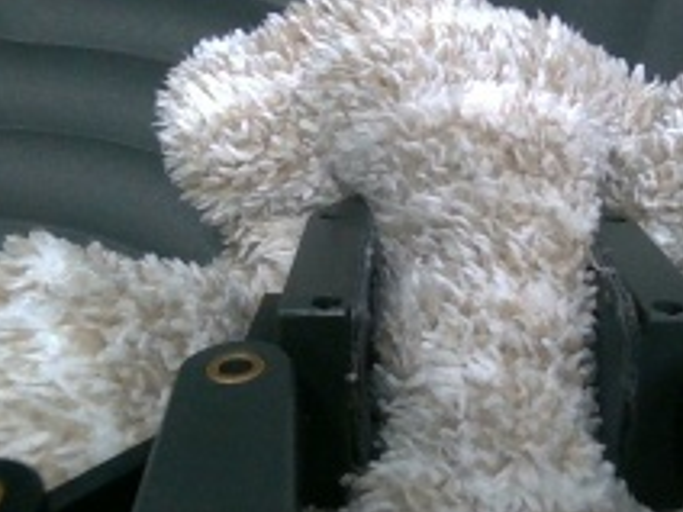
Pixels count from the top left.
distance pixel (404, 455) and the fluffy cream cloth @ (471, 104)
4.7 cm.
I need the actual distance from pixel (359, 313) to pixel (430, 111), not the on-screen one.
3.2 cm.
Give an estimate of the distance between pixel (301, 104) and pixel (259, 365).
5.0 cm.
So how far is pixel (526, 256) from pixel (430, 394)?
2.2 cm.
For this image, determine the depth of the fluffy cream cloth @ (471, 104).
9.4 cm.
